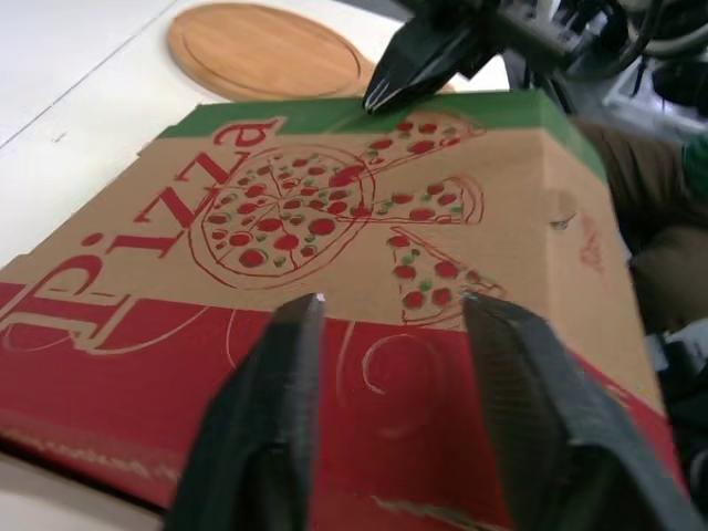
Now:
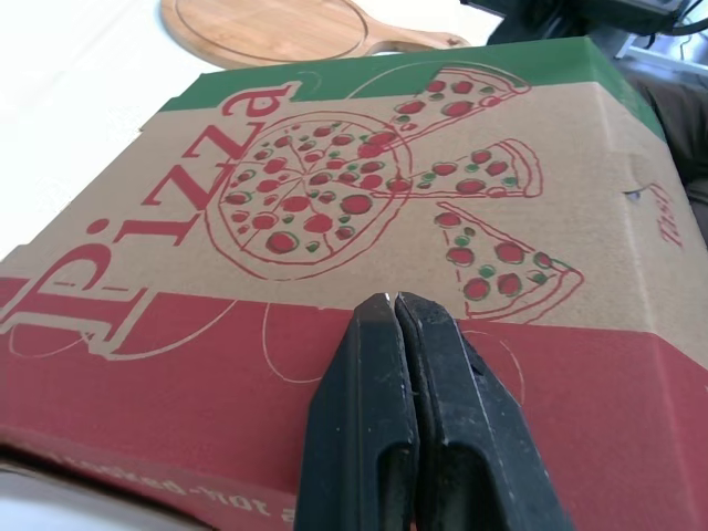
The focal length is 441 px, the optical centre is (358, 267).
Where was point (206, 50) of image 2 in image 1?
[207, 78]
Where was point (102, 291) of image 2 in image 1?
[91, 296]
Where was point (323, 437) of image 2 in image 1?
on the gripper
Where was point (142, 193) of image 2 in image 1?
[134, 211]
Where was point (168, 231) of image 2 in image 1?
[155, 246]
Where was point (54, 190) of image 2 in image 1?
[54, 200]
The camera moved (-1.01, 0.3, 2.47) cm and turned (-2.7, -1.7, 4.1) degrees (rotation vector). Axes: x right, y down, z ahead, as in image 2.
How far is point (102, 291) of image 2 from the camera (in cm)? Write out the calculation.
Match in image 1: (91, 296)
Lens distortion: small
With the camera's turn undone = (91, 296) rotated by (2.7, 1.7, -4.1) degrees = (111, 293)
Parallax in x = 111 - 102 = 9 px, too small to triangulate
Estimated depth ≈ 13.4 cm
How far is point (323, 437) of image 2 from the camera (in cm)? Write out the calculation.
Match in image 1: it moves with the camera, so can't triangulate
Estimated depth ≈ 6.3 cm
